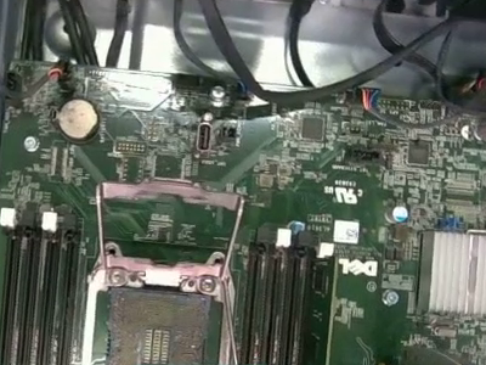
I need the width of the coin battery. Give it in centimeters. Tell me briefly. My estimate is 2.3 cm.
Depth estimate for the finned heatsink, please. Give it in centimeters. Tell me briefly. 24.7 cm from the camera.
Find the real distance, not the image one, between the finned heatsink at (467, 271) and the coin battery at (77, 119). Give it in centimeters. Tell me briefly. Estimated: 21.6 cm.
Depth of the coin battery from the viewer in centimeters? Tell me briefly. Somewhere near 24.7 cm.
